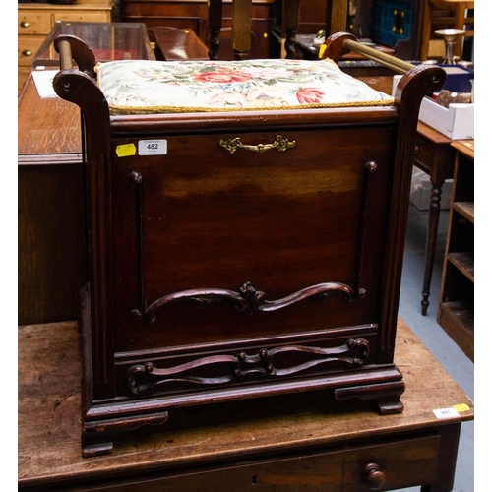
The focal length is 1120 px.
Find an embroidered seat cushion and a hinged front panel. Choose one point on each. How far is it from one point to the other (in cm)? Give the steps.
Embroidered seat cushion: at (231, 86), depth ≈ 166.8 cm
Hinged front panel: at (247, 235), depth ≈ 167.0 cm
Difference across the image ≈ 22.3 cm
Depth difference = 167.0 - 166.8 = 0.2 cm
Total distance = √(difference across the image² + depth difference²) = √(22.3² + 0.2²) = 22.3 cm
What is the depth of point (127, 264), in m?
1.638
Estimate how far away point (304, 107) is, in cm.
162.4
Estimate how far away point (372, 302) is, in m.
1.768
